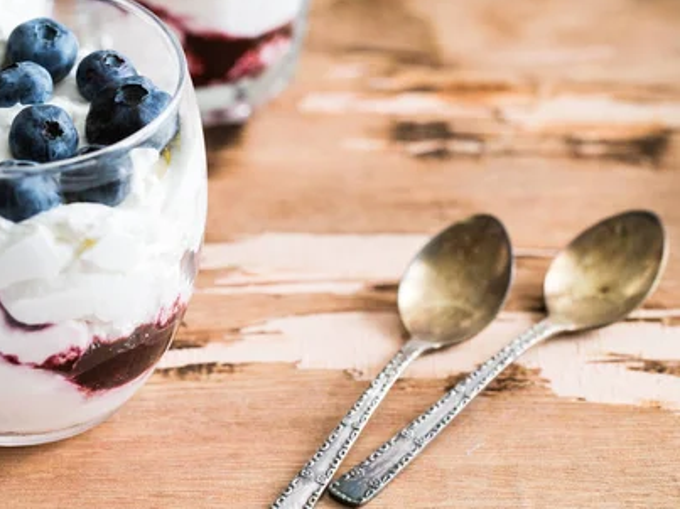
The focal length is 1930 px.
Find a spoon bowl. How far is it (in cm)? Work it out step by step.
Pixel: (458, 282)
Edge pixels: (415, 337), (500, 223)
Span in pixels = √((500 − 415)² + (337 − 223)²) = 142 px
Real span ≈ 3.3 cm
Depth = focal length × real span / span in pixels = 1930 × 3.3 / 142 = 44.9 cm
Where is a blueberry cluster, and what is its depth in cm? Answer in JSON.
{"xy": [32, 128], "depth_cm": 37.4}
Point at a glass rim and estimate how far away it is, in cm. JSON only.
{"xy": [2, 171], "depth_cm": 36.1}
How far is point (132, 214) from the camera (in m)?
0.371
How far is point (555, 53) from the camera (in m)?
0.549
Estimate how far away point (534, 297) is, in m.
0.457
